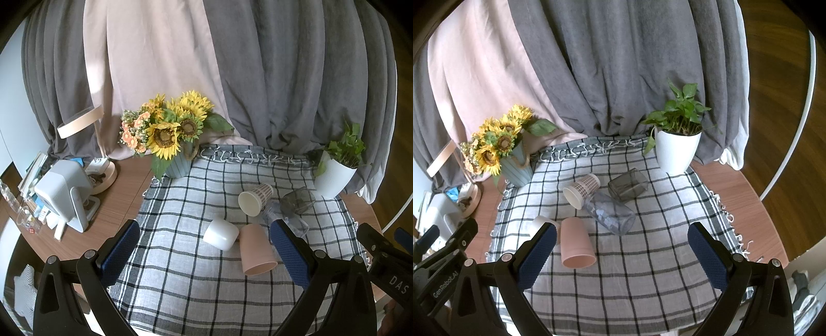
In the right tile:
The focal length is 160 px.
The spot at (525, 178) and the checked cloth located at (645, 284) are 51.7 cm apart.
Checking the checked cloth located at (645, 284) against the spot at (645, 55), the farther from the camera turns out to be the spot at (645, 55).
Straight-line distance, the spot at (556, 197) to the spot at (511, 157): 20.0 cm.
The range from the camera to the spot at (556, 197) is 46.9 cm.
